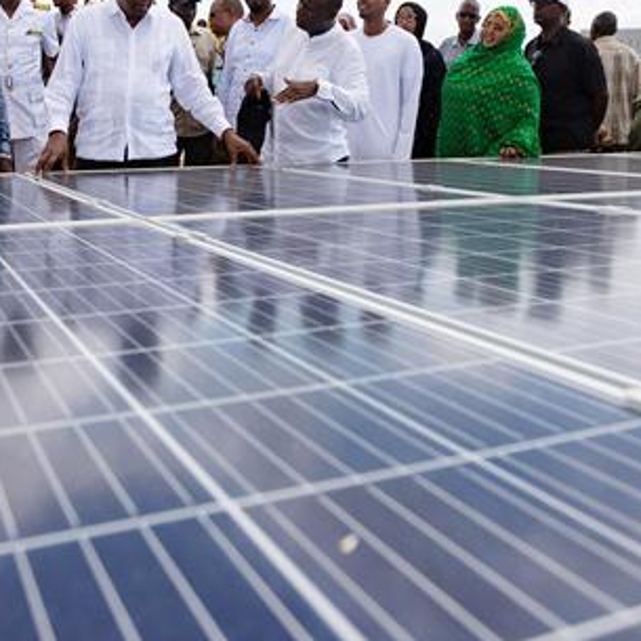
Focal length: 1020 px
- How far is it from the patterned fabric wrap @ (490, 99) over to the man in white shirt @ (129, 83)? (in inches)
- 62.7 in
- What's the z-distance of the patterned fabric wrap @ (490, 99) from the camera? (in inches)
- 176.5 in
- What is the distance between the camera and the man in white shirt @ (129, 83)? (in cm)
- 416.2 cm
